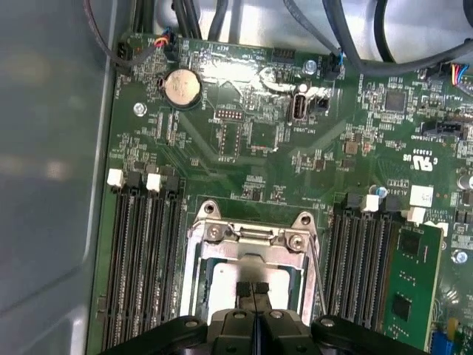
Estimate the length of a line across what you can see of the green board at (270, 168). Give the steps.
Real size ≈ 20.8 cm
Opposite edges: (109, 140), (461, 203)
Apparent size = √((461 - 109)² + (203 - 140)²) = 358 px
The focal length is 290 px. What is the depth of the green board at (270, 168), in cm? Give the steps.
Depth = focal length · real size / apparent size = 290 · 20.8 / 358 = 16.8 cm
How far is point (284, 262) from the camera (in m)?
0.16
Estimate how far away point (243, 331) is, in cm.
9.8
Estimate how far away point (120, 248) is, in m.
0.17
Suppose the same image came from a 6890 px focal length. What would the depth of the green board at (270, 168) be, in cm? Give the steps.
Depth = focal length · real size / apparent size = 6890 · 20.8 / 358 = 400.3 cm
